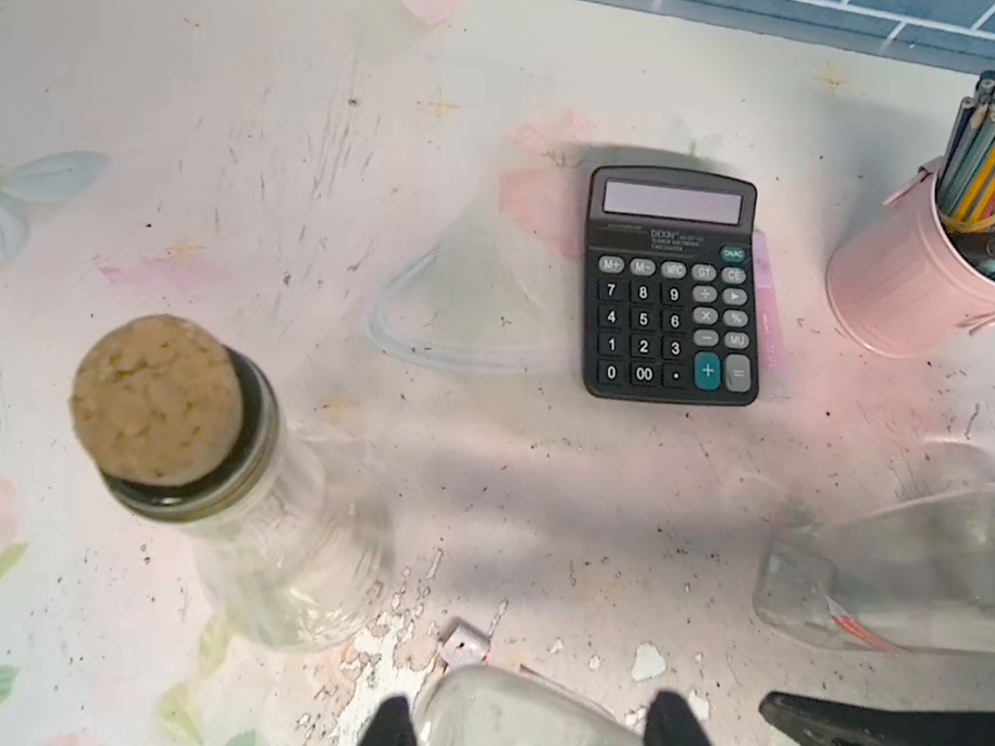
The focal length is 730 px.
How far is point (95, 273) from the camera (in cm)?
44.7
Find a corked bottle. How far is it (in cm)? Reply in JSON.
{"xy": [979, 567], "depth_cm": 28.3}
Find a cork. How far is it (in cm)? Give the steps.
Pixel: (159, 395)
Opposite edges: (130, 322), (180, 484)
Size in pixels = sqrt((180 - 130)**2 + (484 - 322)**2) = 170 px
True size ~ 2.3 cm
Depth = focal length * true size / size in pixels = 730 * 2.3 / 170 = 9.9 cm
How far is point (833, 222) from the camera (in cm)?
55.8
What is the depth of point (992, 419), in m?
0.522
